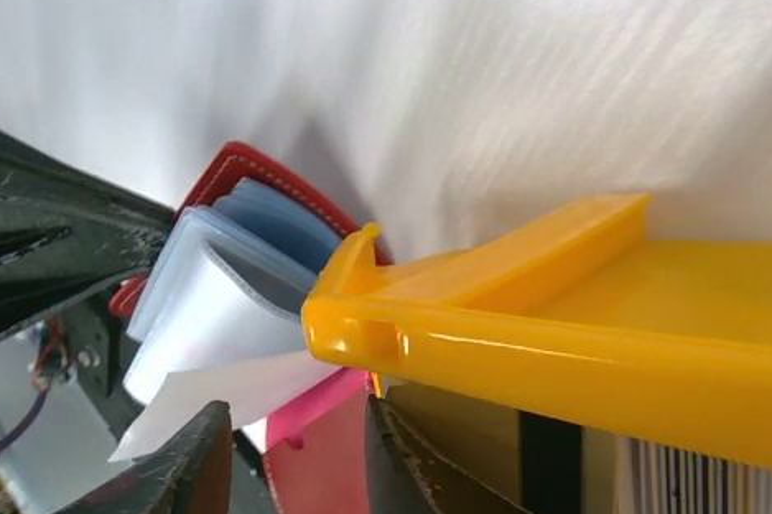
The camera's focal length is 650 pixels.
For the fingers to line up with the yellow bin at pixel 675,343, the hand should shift 4 centimetres to the right.
